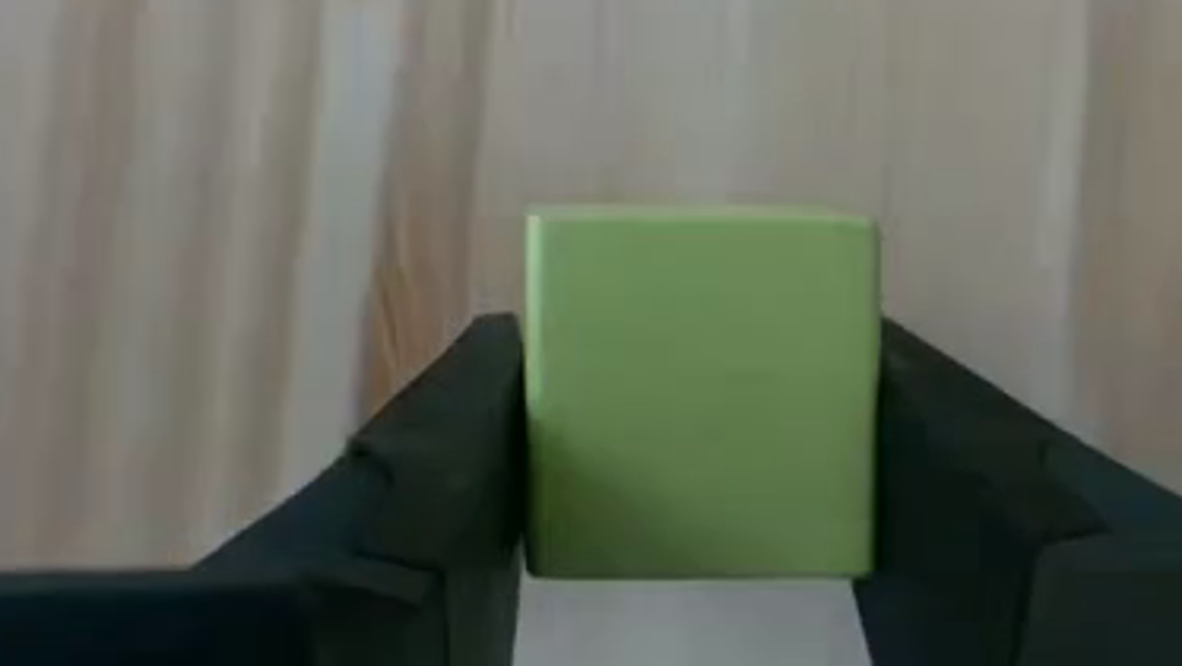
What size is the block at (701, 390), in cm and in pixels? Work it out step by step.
True size ~ 3.0 cm
Edges: (701, 210), (701, 575)
Apparent size = 575 - 210 = 365 px
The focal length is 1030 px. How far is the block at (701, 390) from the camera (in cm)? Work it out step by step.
Depth = focal length * true size / apparent size = 1030 * 3.0 / 365 = 8.5 cm
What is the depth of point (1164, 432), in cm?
14.1
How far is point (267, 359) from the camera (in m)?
0.121
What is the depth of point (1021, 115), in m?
0.141
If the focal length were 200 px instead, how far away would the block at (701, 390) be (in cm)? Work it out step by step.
Depth = focal length * true size / apparent size = 200 * 3.0 / 365 = 1.6 cm
